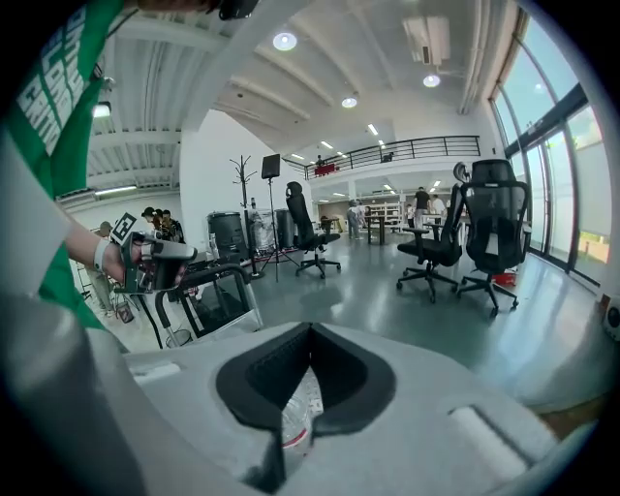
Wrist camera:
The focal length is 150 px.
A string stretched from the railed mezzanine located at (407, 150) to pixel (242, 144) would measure 537.3 cm.
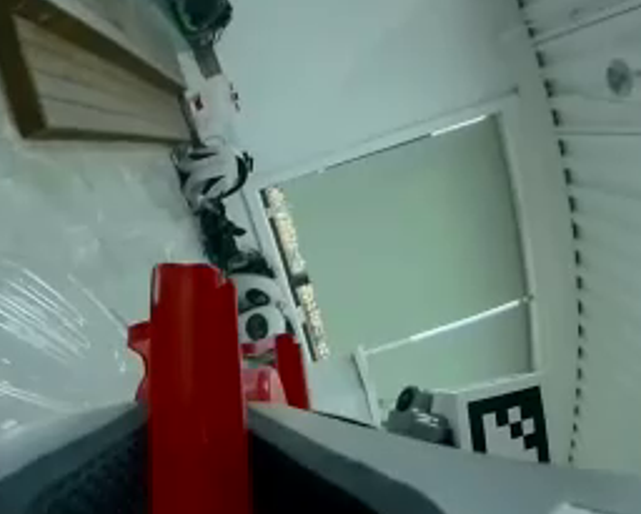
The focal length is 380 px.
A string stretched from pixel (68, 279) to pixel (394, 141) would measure 265.2 cm.
